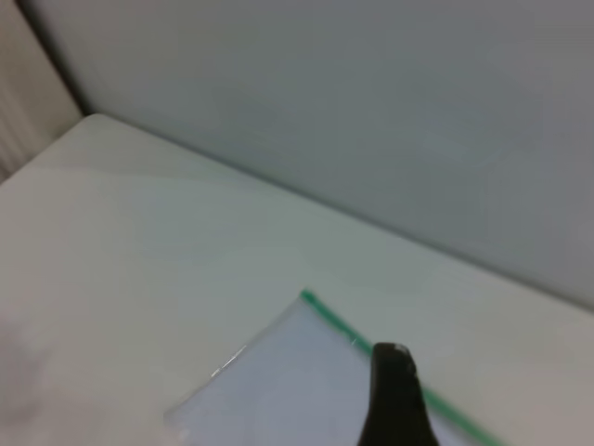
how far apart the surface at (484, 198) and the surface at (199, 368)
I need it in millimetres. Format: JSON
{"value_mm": 391}

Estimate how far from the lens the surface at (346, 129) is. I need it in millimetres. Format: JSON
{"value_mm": 674}

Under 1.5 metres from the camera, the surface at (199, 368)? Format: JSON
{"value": true}

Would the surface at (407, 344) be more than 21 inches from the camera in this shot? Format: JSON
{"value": true}

